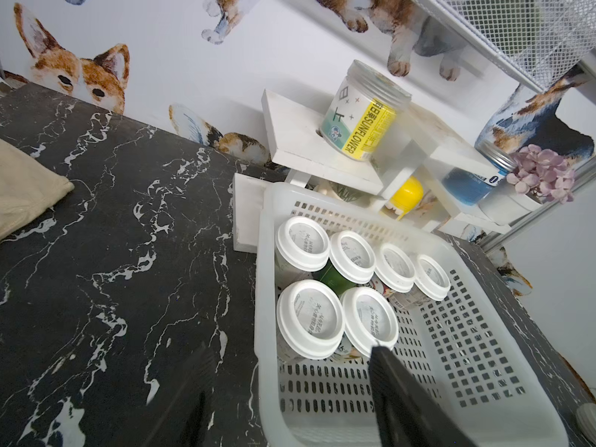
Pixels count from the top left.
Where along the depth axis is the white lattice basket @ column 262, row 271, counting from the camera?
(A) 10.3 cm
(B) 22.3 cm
B

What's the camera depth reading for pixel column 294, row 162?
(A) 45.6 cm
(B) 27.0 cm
B

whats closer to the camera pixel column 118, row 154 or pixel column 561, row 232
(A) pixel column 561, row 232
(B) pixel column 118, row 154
B

